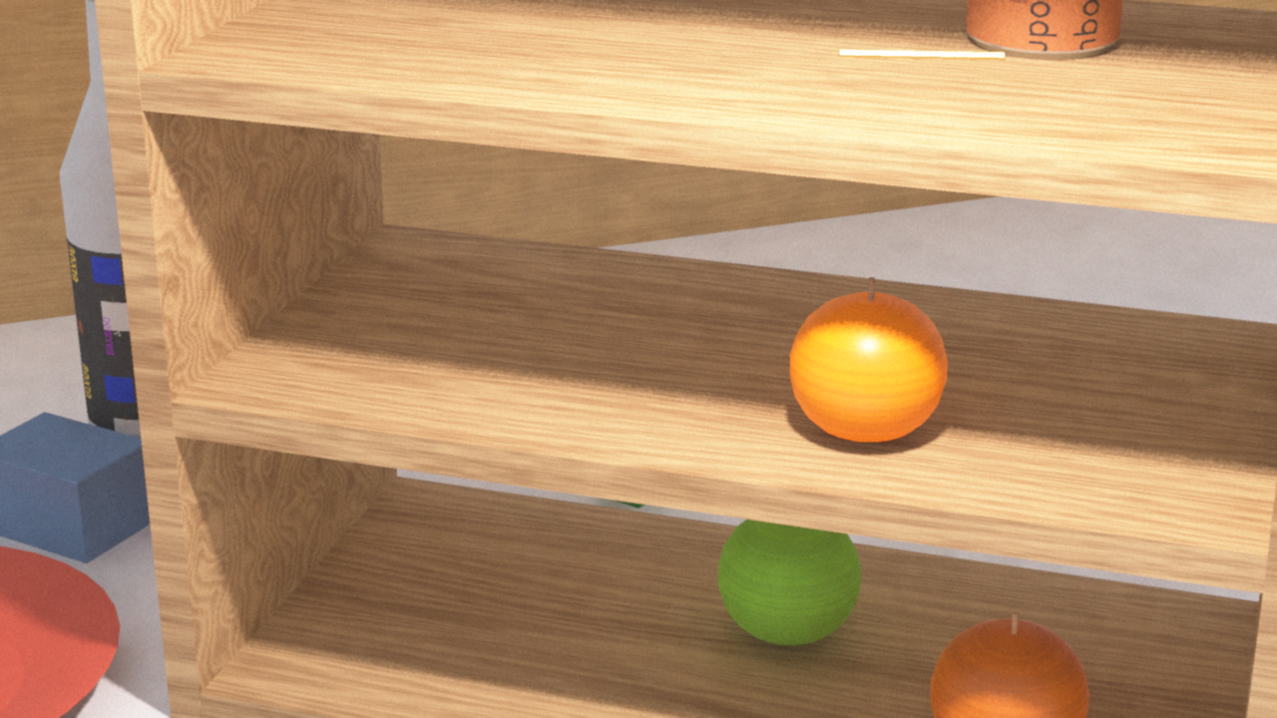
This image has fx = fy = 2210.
the box at (71,487) distance from lens	118.2 centimetres
distance from camera to the point at (37,523)	120.7 centimetres
the point at (876,385) observed depth	91.4 centimetres
closer to viewer the point at (92,553) vs the point at (1090,93)	the point at (1090,93)
the box at (71,487) ↔ the point at (1090,93) distance	59.1 centimetres
depth to the point at (160,537)	102.0 centimetres
the point at (648,679) depth	106.1 centimetres
